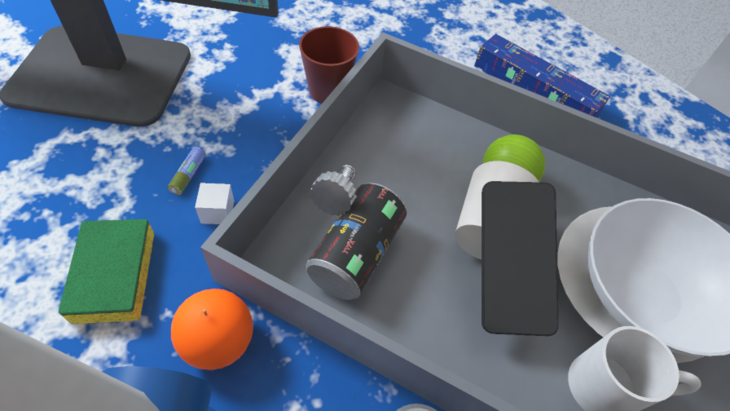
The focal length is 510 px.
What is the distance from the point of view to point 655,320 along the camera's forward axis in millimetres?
568

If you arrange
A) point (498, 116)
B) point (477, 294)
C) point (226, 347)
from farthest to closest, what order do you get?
point (498, 116), point (477, 294), point (226, 347)

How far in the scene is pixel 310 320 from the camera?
506 mm

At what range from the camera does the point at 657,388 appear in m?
0.483

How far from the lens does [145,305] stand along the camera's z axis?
1.793 feet

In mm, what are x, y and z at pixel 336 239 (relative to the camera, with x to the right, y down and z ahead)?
(-30, 35, 533)

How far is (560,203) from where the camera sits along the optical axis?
0.661 metres

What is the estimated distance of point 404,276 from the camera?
1.921 feet

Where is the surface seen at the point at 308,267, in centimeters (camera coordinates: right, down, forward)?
(-6.0, 6.6, 53.7)

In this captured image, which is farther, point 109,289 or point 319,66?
point 319,66

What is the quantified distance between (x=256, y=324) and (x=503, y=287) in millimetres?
262

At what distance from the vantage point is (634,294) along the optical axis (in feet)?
1.917

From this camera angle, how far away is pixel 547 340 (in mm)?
555

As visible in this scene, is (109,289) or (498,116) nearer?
(109,289)

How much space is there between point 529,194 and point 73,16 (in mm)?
608

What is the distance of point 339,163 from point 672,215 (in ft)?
1.331

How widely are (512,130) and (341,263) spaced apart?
1.146 feet

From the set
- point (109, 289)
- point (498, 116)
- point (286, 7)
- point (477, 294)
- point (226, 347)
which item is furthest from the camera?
point (286, 7)

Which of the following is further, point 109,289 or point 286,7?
point 286,7

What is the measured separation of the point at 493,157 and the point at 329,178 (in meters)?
0.214

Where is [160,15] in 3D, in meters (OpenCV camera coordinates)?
(-0.328, -0.303, 0.817)

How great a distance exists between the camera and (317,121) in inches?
24.18

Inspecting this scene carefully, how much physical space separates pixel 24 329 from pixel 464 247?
1.555ft
